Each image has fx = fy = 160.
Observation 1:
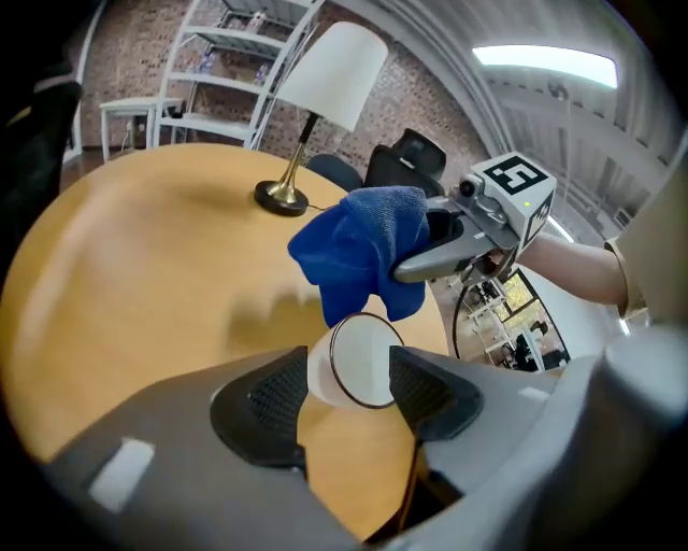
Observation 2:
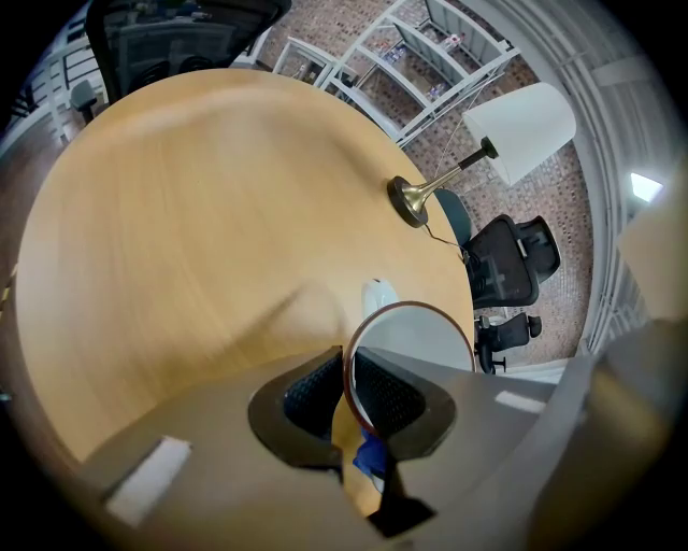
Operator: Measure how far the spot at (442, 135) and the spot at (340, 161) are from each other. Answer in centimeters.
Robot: 210.3
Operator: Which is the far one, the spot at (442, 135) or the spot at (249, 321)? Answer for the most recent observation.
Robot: spot at (442, 135)
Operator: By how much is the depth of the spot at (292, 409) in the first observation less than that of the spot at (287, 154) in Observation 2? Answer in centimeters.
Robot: 12.6
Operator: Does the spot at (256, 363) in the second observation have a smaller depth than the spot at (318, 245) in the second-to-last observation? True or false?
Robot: True.
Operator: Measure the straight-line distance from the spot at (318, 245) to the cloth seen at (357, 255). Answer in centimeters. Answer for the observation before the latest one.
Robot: 3.9
